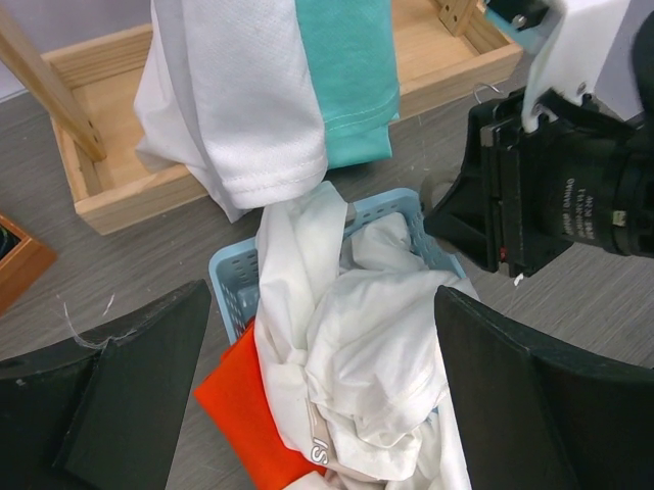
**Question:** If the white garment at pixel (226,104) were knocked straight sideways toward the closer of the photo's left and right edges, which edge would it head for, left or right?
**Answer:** left

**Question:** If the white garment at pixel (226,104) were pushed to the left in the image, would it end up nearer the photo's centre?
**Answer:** no

